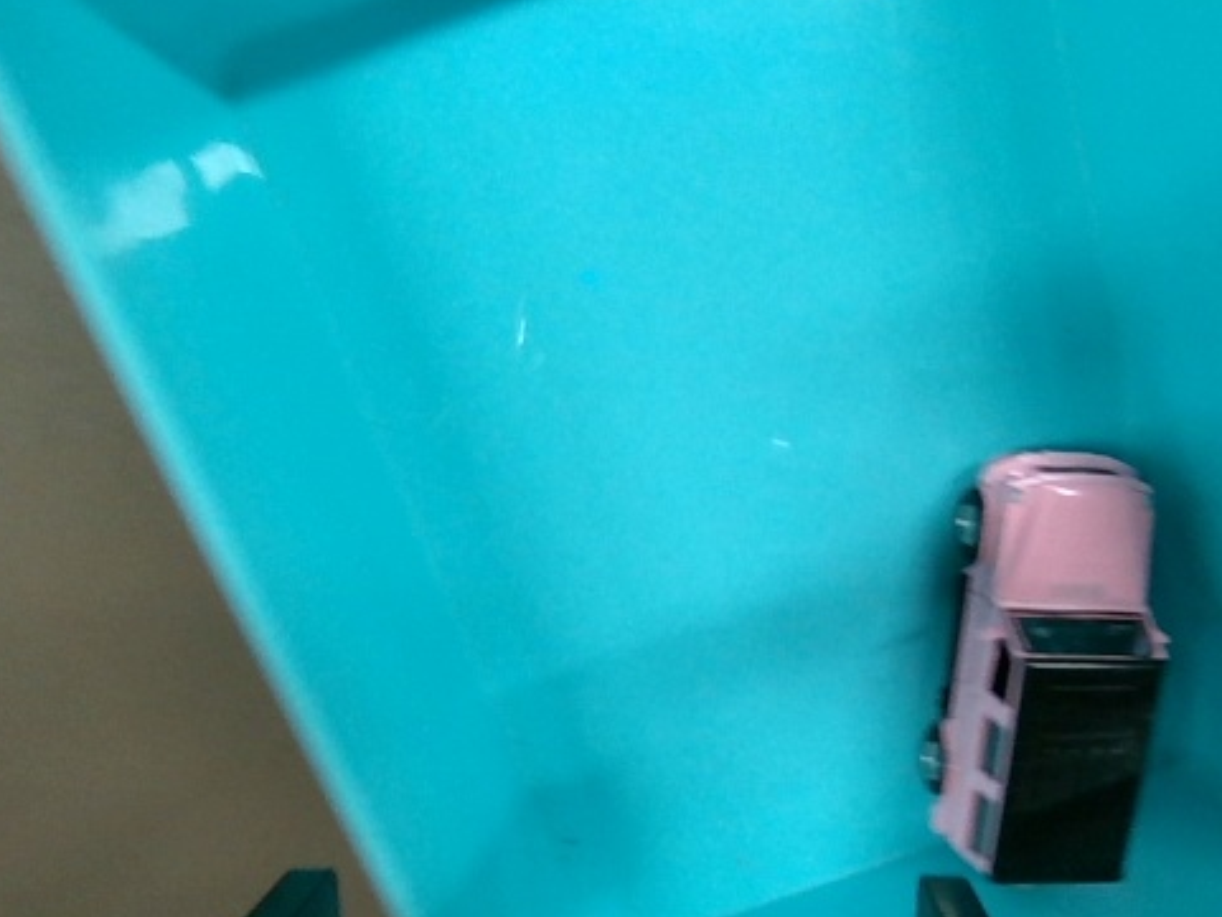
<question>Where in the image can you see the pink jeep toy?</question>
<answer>[1050, 666]</answer>
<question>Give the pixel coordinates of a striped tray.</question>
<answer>I don't see the striped tray anywhere in the frame.</answer>
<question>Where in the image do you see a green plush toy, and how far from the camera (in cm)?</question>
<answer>I can't answer that: there isn't a green plush toy in the photo.</answer>
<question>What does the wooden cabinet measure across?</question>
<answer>I'd need a view that shows the wooden cabinet, and this one doesn't.</answer>
